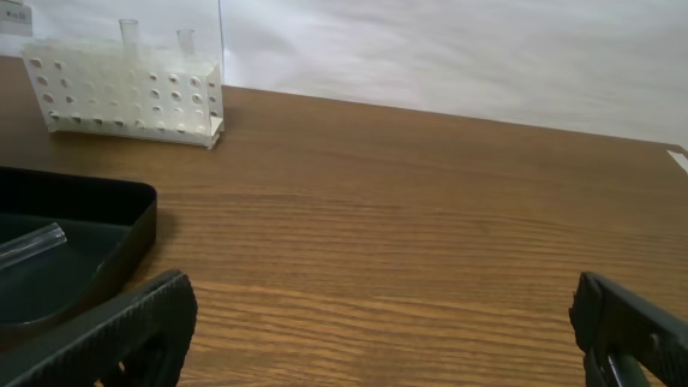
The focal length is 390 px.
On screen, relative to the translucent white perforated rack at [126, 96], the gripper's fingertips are lower.
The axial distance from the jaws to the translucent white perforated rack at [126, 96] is 30.5cm.
